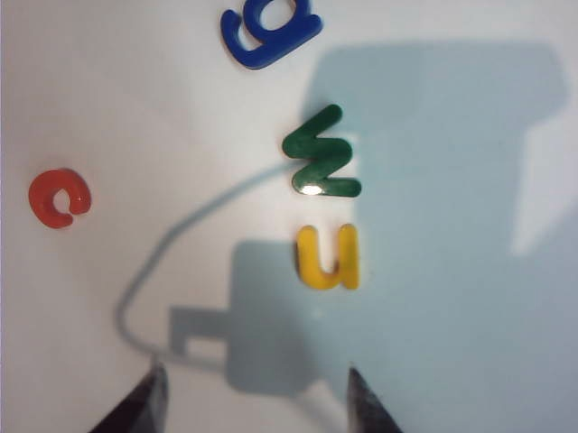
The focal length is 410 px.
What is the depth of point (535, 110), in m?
0.132
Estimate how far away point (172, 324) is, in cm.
16.9
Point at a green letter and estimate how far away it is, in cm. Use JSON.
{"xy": [321, 153], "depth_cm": 14.3}
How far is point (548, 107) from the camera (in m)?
0.131
